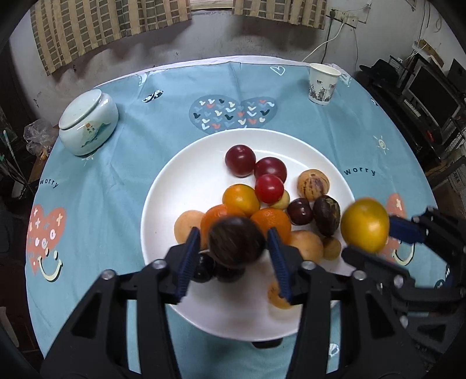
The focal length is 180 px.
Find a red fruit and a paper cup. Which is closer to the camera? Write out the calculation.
Red fruit: at (269, 188), depth ≈ 17.6 cm
Paper cup: at (324, 77), depth ≈ 27.6 cm
Depths: 17.6 < 27.6
Answer: red fruit
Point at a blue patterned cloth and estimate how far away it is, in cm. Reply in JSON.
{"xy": [89, 200], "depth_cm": 20.8}
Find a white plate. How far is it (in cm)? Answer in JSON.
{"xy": [236, 311], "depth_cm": 15.2}
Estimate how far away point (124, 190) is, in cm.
22.0
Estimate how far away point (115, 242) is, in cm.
18.5
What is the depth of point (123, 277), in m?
0.069
